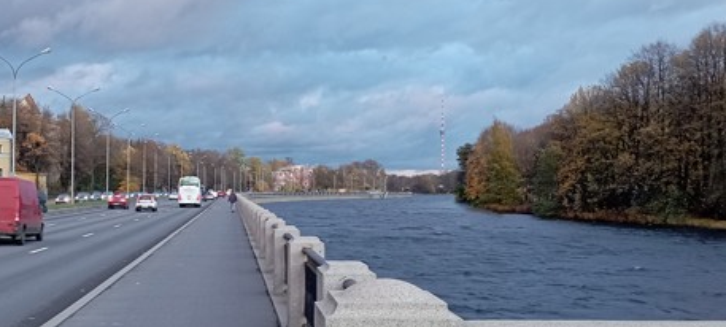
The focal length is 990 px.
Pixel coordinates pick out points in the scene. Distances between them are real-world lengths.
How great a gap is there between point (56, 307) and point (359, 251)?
28.3 m

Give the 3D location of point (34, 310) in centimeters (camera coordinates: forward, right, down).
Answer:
(1405, -480, 215)

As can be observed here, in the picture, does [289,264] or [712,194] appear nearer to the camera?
[289,264]

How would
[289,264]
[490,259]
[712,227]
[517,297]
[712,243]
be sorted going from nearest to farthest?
[289,264] < [517,297] < [490,259] < [712,243] < [712,227]

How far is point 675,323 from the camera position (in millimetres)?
5130

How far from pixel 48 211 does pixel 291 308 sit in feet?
206

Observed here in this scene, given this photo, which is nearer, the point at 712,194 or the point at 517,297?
the point at 517,297

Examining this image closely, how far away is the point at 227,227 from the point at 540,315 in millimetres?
23837

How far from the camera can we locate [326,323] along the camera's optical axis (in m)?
4.67

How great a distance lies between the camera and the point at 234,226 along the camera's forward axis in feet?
157

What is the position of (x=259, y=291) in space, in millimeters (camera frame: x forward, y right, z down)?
(16549, -1748, 2160)

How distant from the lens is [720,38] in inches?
3112

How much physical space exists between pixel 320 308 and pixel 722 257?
45661 millimetres

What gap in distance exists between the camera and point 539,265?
39635 mm

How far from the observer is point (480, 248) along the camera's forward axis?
4878cm

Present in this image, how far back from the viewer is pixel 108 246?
30.5 meters

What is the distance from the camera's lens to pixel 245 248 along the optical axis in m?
29.3

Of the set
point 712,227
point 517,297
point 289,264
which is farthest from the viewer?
point 712,227

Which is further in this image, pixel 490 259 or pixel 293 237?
pixel 490 259

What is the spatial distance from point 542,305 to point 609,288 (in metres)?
6.81

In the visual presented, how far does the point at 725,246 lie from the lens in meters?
55.6

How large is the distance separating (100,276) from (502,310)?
398 inches

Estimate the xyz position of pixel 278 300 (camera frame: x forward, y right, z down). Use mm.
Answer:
(14250, -1227, 1996)
